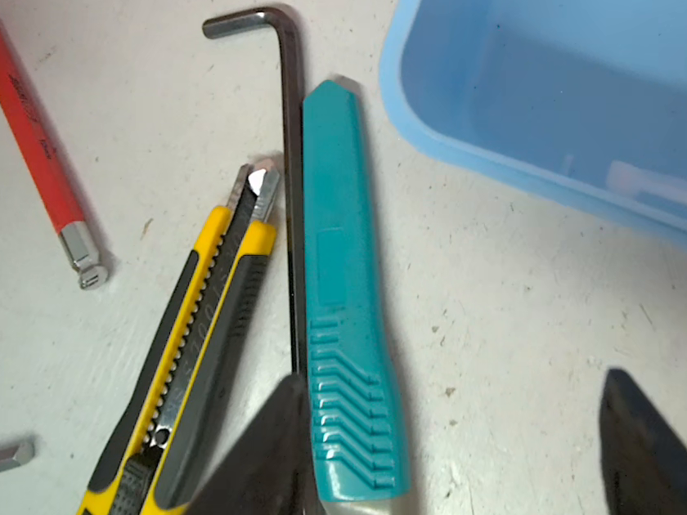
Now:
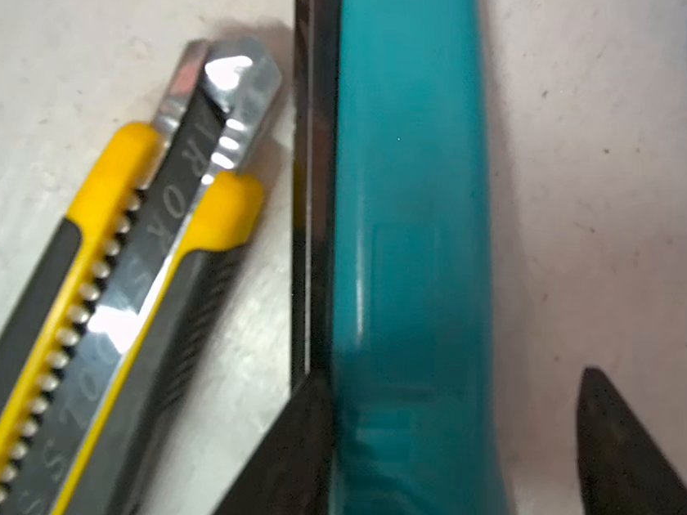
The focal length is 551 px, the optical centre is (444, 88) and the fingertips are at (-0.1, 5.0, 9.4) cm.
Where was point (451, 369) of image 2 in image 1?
[355, 295]
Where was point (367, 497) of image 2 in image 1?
[320, 364]
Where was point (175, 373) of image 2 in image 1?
[239, 318]
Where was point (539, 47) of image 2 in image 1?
[395, 144]
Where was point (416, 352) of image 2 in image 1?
[339, 289]
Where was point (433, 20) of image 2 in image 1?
[337, 138]
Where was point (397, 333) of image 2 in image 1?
[329, 281]
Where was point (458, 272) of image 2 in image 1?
[354, 248]
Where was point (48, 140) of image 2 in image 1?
[185, 223]
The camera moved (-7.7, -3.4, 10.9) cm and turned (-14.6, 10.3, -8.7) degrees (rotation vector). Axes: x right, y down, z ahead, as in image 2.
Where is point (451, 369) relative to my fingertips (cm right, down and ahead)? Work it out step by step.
Same point in image 1: (355, 295)
Lens distortion: small
With the camera's turn undone = (355, 295) rotated by (14.6, -10.3, 8.7) degrees = (237, 129)
Parallax in y = 129 - 369 = -240 px
Pixels from centre = 129 - 88 = 41 px
Depth = (focal length · move down - pixels from centre · move ahead) / parallax = (551 · (-3.4) - 41 · 10.9) / (-240) = (-1873.4 - 446.9) / (-240) = -2320.3 / (-240) = 9.7 cm
Right of the camera ≈ 0.1 cm
Down from the camera ≈ 4.6 cm
Offset = (right, down, depth) - fingertips = (0.1, 4.6, 9.7) - (-0.1, 5.0, 9.4) = (0.2, -0.4, 0.3) cm
Between the fingers? yes
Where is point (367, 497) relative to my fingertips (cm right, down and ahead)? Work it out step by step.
Same point in image 1: (320, 364)
Lens distortion: small
With the camera's turn undone = (320, 364) rotated by (14.6, -10.3, 8.7) degrees = (196, 189)
Parallax in y = 189 - 497 = -308 px
Pixels from centre = 189 - 88 = 101 px
Depth = (focal length · move down - pixels from centre · move ahead) / parallax = (551 · (-3.4) - 101 · 10.9) / (-308) = (-1873.4 - 1100.9) / (-308) = -2974.3 / (-308) = 9.7 cm
Right of the camera ≈ -1.3 cm
Down from the camera ≈ 6.7 cm
Offset = (right, down, depth) - fingertips = (-1.3, 6.7, 9.7) - (-0.1, 5.0, 9.4) = (-1.2, 1.7, 0.3) cm
Between the fingers? maybe
